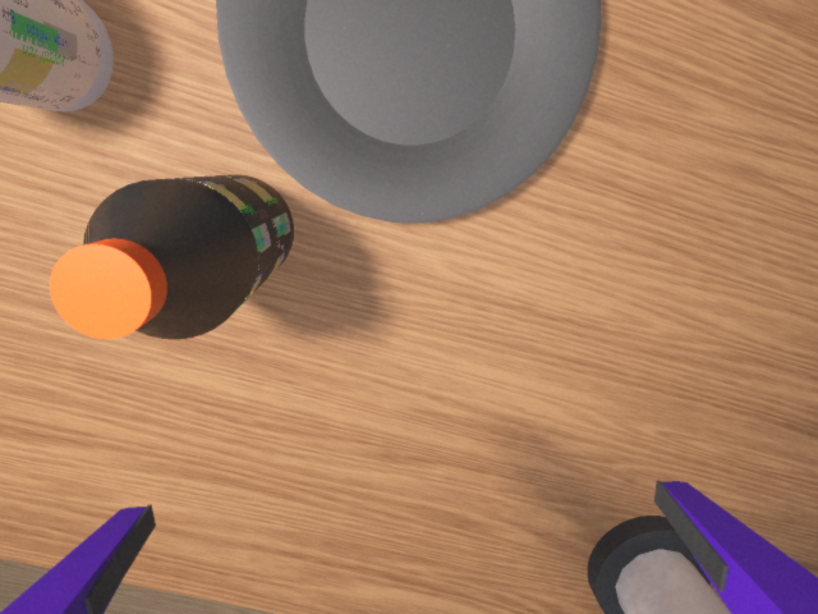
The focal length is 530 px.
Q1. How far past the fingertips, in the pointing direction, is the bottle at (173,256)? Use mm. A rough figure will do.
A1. about 86 millimeters

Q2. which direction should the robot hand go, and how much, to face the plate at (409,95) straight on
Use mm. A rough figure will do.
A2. right: 8 millimeters / up: 103 millimeters

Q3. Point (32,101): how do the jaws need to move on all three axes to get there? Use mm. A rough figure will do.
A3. left: 185 millimeters / up: 96 millimeters / forward: 195 millimeters

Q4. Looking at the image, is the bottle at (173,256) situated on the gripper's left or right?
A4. left

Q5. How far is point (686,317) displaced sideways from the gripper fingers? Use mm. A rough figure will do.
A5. right: 199 millimeters

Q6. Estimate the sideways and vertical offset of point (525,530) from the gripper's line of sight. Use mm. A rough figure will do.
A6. right: 96 millimeters / down: 204 millimeters

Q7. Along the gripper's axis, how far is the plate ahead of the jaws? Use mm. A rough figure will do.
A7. about 238 millimeters

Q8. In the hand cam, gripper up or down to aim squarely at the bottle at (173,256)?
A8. up

